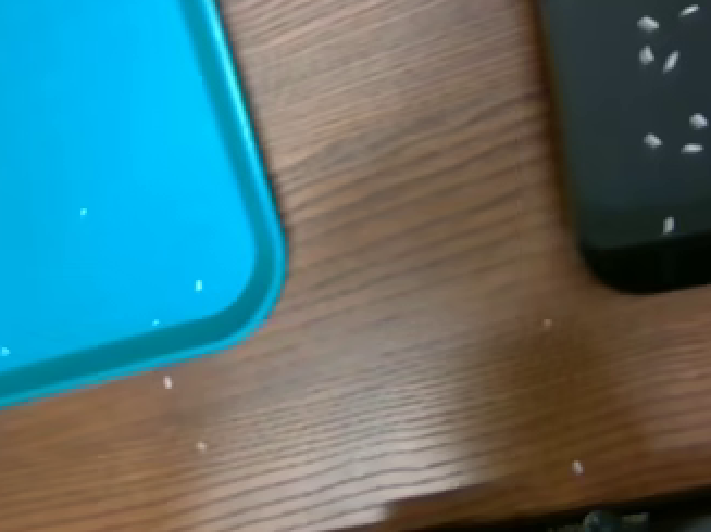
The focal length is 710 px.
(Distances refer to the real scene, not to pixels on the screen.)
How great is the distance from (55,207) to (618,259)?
0.262 metres

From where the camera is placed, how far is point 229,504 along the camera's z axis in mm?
370

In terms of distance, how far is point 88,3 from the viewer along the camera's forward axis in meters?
0.307

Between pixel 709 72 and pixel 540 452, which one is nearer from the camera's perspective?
pixel 709 72

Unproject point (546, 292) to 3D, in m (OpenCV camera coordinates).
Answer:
(0.085, 0.012, 0.344)

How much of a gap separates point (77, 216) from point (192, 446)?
0.441 ft

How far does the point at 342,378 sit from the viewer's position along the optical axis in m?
0.354

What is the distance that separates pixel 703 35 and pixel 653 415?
0.556 ft

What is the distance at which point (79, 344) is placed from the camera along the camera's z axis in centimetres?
34.4

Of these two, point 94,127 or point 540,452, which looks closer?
point 94,127

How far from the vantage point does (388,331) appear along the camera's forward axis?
0.348 meters

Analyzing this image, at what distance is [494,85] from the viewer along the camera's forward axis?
32.2 cm

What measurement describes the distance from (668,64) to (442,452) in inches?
7.88

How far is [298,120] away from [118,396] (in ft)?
0.557

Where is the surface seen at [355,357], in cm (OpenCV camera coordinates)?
(-0.1, 4.5, 35.1)

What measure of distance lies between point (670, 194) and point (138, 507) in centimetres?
30.3

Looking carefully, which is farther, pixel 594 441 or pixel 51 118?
pixel 594 441

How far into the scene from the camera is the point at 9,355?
34.5cm

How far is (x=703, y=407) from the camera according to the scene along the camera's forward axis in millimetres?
357

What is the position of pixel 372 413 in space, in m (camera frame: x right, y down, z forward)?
(0.007, 0.074, 0.358)

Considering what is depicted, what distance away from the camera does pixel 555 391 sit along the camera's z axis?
35.5 cm
